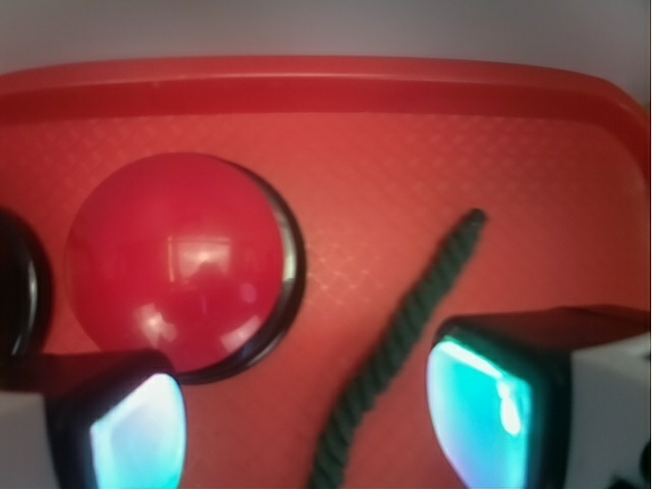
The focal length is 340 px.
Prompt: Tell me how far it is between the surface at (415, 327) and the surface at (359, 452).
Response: The surface at (415, 327) and the surface at (359, 452) are 2.1 inches apart.

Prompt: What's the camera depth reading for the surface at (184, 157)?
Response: From the viewpoint of this photo, the surface at (184, 157) is 4.4 inches away.

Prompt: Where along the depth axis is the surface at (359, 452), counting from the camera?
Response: In this image, the depth of the surface at (359, 452) is roughly 5.1 inches.

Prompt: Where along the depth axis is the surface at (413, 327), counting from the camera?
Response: Seen from the camera, the surface at (413, 327) lies at a depth of 5.1 inches.

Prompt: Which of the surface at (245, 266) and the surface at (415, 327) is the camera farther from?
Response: Measured from the camera, the farther of the surface at (245, 266) and the surface at (415, 327) is the surface at (415, 327).

